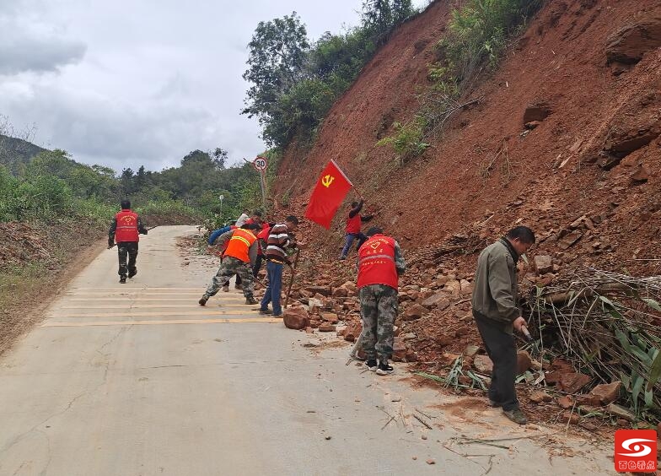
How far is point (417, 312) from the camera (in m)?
6.16
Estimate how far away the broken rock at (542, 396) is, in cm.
397.9
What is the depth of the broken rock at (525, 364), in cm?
437.1
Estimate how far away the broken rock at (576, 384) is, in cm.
409.4
